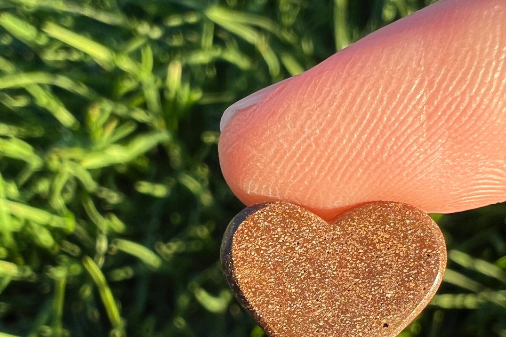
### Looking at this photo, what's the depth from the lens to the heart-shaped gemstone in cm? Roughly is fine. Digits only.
8

